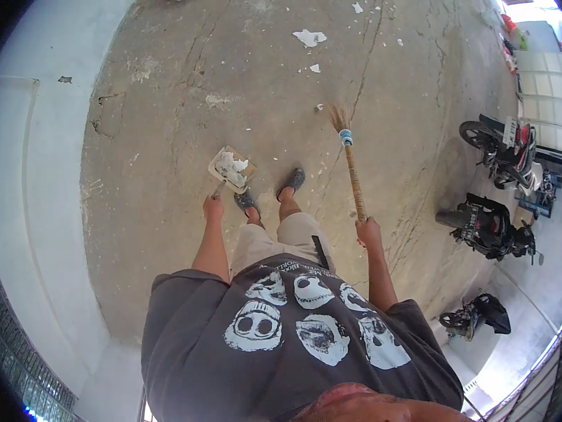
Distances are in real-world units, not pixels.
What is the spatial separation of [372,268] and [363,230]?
127 millimetres

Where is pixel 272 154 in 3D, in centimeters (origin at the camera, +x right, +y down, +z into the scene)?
(-6.0, -35.8, 135.5)

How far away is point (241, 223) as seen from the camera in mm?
1384

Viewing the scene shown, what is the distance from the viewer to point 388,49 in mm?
1168

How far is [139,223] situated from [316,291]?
1.453 m

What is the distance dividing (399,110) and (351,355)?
5.485 ft

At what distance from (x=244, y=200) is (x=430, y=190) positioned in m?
1.598

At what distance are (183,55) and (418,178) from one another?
203.0cm

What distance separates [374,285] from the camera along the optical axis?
1.671ft

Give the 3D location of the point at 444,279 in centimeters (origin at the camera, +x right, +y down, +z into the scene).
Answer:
(198.6, 85.1, 198.3)

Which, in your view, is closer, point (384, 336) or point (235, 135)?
point (384, 336)

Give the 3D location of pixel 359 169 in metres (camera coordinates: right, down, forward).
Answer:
(0.559, -0.295, 1.443)

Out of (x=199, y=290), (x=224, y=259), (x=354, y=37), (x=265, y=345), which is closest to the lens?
(x=265, y=345)

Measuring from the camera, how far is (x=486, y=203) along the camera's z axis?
1.382m

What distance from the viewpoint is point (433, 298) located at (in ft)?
6.621

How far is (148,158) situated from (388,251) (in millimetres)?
2022

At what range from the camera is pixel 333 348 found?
0.818ft

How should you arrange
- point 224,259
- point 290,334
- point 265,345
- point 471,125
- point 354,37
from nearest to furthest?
1. point 265,345
2. point 290,334
3. point 224,259
4. point 354,37
5. point 471,125

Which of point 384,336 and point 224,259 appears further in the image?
point 224,259

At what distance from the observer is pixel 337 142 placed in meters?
1.379

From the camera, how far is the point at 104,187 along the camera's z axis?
121.2cm

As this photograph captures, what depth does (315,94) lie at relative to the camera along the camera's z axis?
1262 millimetres

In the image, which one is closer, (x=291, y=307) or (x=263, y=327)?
(x=263, y=327)
